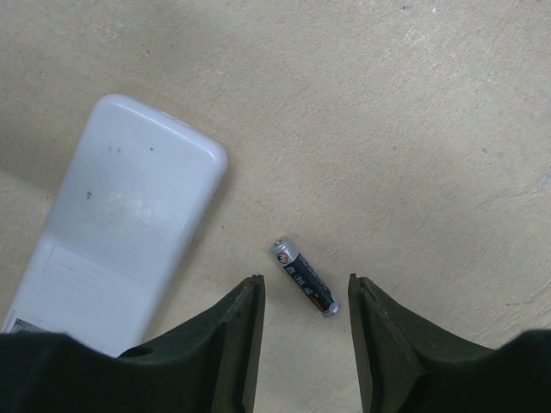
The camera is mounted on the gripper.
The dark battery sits 1.8 centimeters from the gripper's fingertips.
